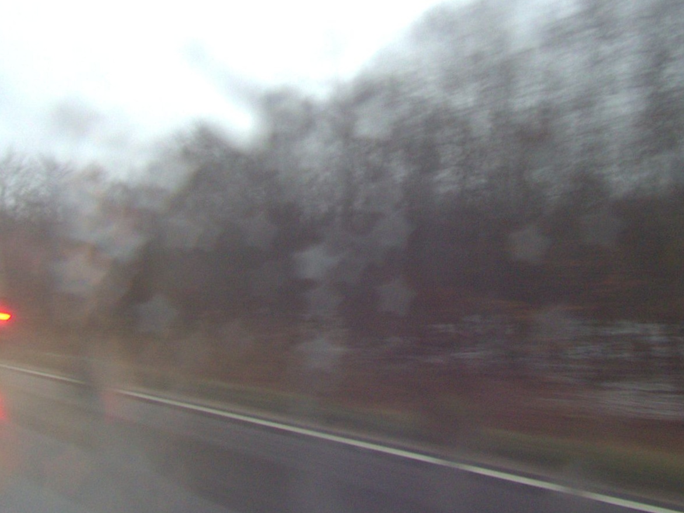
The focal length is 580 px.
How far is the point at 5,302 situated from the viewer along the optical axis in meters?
10.7

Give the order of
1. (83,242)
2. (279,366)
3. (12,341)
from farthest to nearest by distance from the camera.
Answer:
(83,242)
(279,366)
(12,341)

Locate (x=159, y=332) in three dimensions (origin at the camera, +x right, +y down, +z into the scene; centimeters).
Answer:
(-723, 296, 2323)

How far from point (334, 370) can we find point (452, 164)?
231 inches

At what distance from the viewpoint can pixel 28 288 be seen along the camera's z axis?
35.4 ft

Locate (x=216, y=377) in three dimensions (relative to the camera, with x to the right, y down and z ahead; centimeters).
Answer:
(-357, 338, 1660)

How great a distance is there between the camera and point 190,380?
1811 centimetres

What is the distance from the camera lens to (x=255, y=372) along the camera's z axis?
15.5 meters

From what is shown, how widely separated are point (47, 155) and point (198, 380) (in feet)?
95.3

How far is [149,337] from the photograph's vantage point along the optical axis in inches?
940

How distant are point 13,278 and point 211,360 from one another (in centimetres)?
720

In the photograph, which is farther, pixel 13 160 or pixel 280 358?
pixel 13 160

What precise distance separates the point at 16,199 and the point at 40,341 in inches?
1241

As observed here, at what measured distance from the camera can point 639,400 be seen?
15179mm

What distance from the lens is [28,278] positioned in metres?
10.9

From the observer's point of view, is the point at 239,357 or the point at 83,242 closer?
the point at 239,357

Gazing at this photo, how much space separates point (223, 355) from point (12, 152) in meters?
31.5

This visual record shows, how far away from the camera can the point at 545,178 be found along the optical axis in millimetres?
13716

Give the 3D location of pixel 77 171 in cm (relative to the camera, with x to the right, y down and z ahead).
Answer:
(-1767, -551, 3970)

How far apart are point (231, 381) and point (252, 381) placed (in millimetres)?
679

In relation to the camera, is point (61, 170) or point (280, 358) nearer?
point (280, 358)

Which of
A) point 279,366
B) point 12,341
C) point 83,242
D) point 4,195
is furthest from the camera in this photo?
point 4,195

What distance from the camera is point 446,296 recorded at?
12798 millimetres
